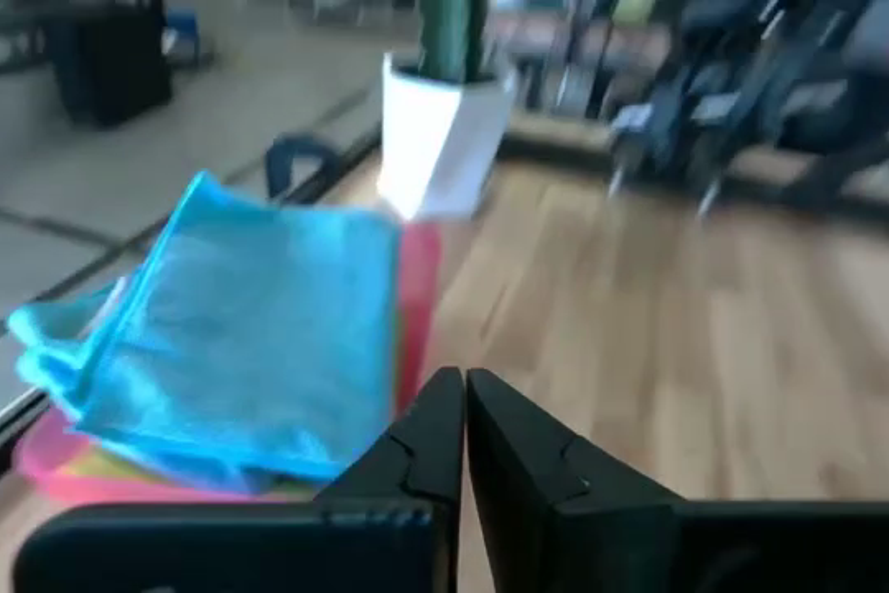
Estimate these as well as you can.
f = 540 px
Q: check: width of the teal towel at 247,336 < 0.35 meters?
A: yes
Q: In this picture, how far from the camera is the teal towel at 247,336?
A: 0.273 meters
